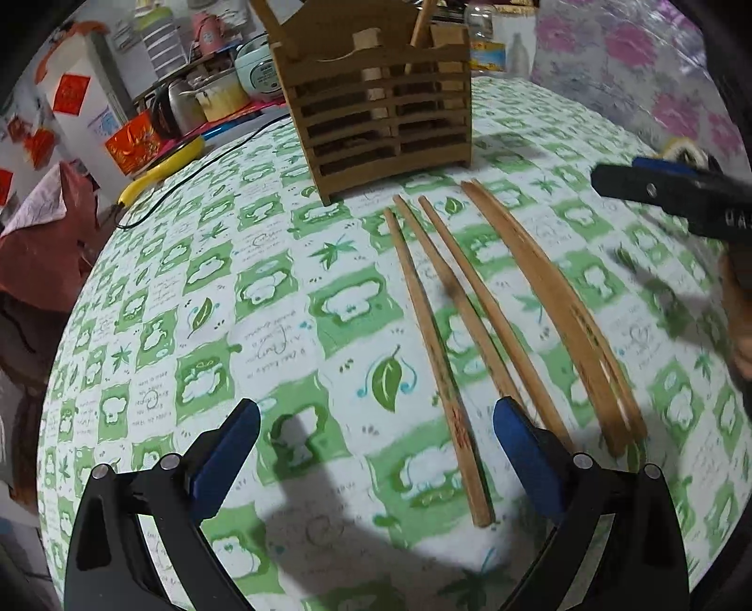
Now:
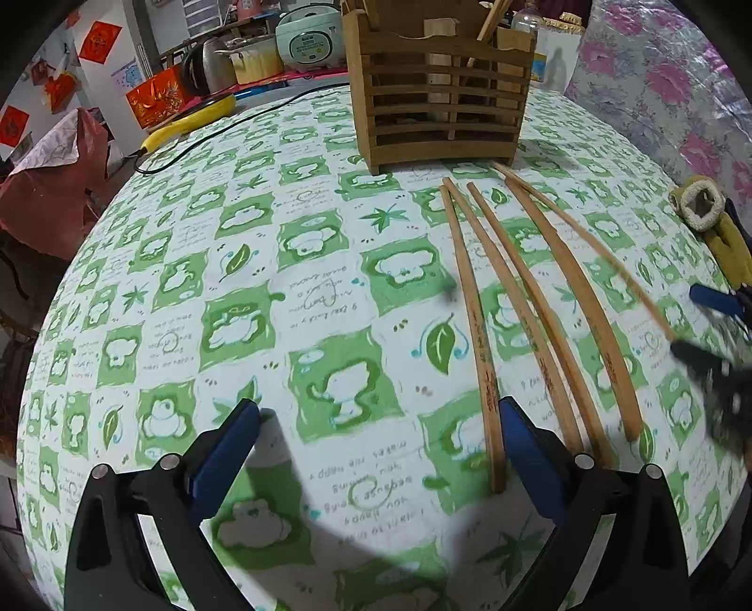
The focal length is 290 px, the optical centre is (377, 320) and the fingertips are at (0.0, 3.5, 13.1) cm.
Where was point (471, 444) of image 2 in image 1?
[421, 480]
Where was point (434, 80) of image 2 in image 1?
[367, 97]
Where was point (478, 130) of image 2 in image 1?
[426, 138]
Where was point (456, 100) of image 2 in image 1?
[394, 113]
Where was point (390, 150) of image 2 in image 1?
[336, 178]
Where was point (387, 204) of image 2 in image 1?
[337, 236]
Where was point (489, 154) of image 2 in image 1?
[443, 160]
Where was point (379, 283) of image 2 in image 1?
[325, 324]
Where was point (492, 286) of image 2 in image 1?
[443, 309]
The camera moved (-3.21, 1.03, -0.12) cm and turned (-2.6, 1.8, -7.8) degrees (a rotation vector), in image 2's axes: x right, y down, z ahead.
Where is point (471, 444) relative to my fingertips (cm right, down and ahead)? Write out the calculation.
Match in image 1: (421, 480)
Lens distortion: too large to triangulate
Depth ≈ 10.4 cm
Right of the camera ≈ 3.7 cm
Down from the camera ≈ 4.9 cm
From the fingertips = (right, down, depth) − fingertips = (3.7, 4.9, 10.4) − (0.0, 3.5, 13.1) = (3.7, 1.4, -2.7) cm
Between the fingers? maybe
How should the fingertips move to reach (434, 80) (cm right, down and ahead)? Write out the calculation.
Match in image 1: (367, 97)
Lens distortion: too large to triangulate
Depth ≈ 15.4 cm
Right of the camera ≈ 4.1 cm
Down from the camera ≈ -17.4 cm
From the fingertips = (right, down, depth) − fingertips = (4.1, -17.4, 15.4) − (0.0, 3.5, 13.1) = (4.1, -20.9, 2.3) cm
Between the fingers? no
